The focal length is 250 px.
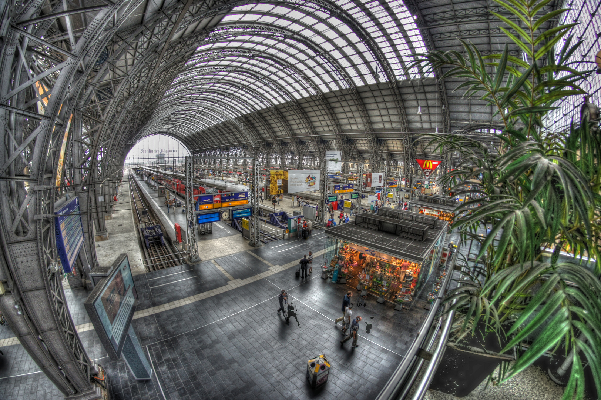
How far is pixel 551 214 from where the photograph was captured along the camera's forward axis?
157 cm

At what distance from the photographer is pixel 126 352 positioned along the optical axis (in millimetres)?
6641

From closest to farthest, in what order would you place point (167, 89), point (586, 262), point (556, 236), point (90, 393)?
point (556, 236), point (586, 262), point (90, 393), point (167, 89)

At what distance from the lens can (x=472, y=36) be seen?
21000 millimetres

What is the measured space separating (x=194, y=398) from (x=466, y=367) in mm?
7652

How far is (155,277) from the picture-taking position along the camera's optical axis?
13.7m

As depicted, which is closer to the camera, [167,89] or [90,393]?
[90,393]

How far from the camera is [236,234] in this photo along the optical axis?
22.3 m

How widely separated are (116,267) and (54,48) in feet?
14.8

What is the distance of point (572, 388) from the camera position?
110 cm

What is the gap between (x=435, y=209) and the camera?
74.7 feet

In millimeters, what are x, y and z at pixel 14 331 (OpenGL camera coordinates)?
(-6097, -2794, -5367)

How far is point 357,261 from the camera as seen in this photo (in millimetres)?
13500

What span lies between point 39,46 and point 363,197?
41555 mm

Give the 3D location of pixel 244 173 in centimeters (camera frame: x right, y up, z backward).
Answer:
(-1129, 537, -5041)

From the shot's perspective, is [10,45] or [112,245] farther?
[112,245]

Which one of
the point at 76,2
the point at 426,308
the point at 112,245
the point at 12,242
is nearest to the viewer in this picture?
the point at 12,242

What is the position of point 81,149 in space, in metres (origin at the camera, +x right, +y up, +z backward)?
(-13.30, 3.07, -15.34)

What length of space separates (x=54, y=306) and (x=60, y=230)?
2.60 metres

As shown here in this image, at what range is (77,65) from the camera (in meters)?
5.14

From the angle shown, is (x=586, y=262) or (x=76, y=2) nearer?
(x=586, y=262)

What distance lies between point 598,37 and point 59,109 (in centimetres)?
1513

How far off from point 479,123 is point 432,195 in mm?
12741
